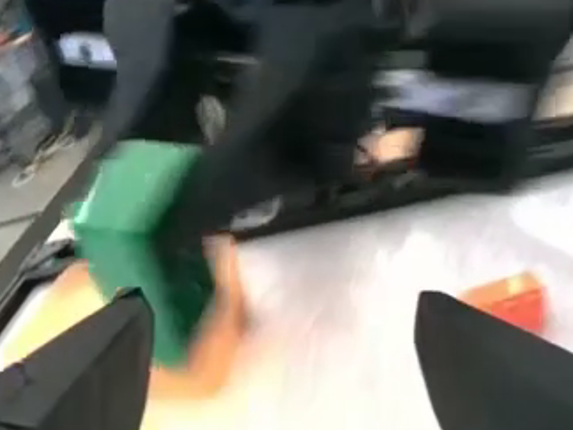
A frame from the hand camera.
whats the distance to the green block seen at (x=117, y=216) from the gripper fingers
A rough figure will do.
0.05 meters
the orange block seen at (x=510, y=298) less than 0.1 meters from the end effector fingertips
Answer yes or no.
no
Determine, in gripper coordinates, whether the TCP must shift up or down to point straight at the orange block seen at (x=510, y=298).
down
